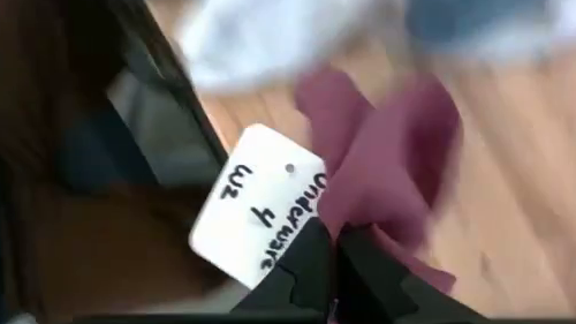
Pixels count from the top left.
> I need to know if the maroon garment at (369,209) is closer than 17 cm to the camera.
Yes
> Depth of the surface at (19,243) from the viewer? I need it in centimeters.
61.3 cm
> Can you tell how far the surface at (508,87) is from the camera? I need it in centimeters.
31.3 cm
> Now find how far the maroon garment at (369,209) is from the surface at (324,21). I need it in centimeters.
23.6 cm
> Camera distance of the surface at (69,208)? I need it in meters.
0.650 m
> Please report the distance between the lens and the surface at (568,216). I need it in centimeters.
31.1 cm
